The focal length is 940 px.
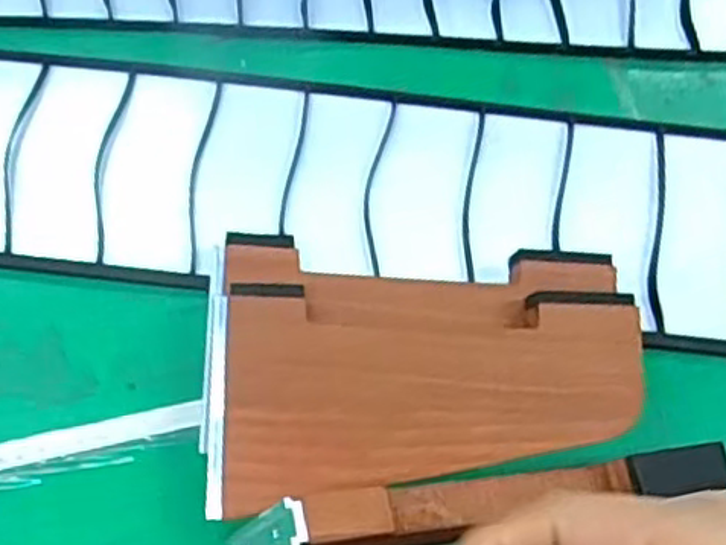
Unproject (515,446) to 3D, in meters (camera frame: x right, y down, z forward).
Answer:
(0.053, 0.062, 0.339)

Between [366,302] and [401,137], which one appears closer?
[366,302]

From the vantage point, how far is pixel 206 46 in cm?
41.0

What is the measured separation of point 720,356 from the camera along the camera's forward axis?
0.389 metres

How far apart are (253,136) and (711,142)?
0.192 meters

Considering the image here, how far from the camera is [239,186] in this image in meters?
0.386

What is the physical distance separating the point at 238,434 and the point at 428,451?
0.067m

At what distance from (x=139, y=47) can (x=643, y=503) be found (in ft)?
0.935

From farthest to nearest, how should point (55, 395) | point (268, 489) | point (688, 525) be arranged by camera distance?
1. point (55, 395)
2. point (268, 489)
3. point (688, 525)

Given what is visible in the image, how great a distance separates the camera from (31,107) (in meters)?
0.390

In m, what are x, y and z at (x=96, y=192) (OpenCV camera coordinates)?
(-0.109, -0.033, 0.378)

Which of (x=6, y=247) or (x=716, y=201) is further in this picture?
(x=716, y=201)

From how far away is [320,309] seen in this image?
34.2 centimetres

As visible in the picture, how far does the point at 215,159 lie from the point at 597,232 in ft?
0.520

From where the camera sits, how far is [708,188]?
16.19 inches

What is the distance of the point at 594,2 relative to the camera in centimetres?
44.1

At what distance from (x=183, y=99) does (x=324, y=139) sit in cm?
6.2

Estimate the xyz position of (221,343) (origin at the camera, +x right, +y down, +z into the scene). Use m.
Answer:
(-0.051, 0.025, 0.333)

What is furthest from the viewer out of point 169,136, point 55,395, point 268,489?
point 169,136

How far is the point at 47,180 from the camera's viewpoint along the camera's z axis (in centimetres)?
37.8

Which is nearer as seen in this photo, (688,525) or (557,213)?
(688,525)

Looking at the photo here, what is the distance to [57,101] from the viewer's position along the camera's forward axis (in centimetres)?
39.2

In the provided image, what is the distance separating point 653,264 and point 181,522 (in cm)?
21.4
